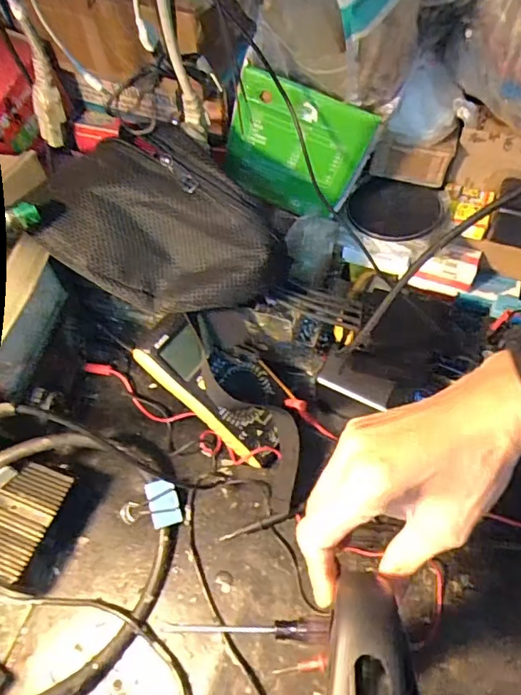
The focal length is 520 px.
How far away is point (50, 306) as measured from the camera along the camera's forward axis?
51.2 cm

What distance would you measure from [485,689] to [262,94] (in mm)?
518

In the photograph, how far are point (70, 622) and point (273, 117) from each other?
480 mm

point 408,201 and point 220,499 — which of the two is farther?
point 408,201

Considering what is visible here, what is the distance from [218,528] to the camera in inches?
19.37

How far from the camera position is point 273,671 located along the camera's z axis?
1.380 feet

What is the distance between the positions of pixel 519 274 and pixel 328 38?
0.345 meters

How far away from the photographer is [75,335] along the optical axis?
553 mm

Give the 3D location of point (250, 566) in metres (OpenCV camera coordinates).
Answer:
(-0.009, 0.199, 0.471)

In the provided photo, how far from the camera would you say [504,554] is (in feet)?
1.486

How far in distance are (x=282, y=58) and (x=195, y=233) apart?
159 millimetres

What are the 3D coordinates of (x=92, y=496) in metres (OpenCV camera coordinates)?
(-0.167, 0.148, 0.513)

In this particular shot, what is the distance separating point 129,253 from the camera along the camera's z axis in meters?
0.425

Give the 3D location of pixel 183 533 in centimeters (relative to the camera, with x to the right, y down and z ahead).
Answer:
(-7.3, 17.5, 48.7)

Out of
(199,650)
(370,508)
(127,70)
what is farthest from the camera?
(127,70)

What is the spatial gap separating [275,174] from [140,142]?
0.136 m

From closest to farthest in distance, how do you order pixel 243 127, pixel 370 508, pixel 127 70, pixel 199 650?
pixel 370 508, pixel 199 650, pixel 243 127, pixel 127 70

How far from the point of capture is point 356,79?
402mm

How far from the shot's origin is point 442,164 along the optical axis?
0.540m

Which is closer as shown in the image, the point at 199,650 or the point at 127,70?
the point at 199,650

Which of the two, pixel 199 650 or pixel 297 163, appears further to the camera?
pixel 297 163

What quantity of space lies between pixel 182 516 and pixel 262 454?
0.311 ft

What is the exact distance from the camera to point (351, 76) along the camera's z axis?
1.308ft
